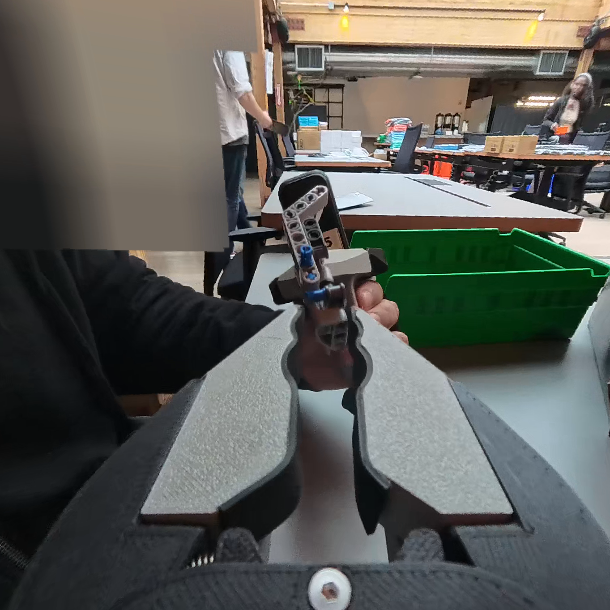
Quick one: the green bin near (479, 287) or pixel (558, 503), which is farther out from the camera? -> The green bin near (479, 287).
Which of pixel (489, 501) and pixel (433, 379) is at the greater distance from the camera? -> Pixel (433, 379).
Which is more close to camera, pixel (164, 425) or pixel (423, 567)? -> Pixel (423, 567).
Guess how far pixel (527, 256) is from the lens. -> Approximately 22.1 inches.
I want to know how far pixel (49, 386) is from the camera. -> Approximately 10.4 inches.
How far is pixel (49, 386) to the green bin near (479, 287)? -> Approximately 16.5 inches.
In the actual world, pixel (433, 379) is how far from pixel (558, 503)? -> Approximately 1.5 inches.
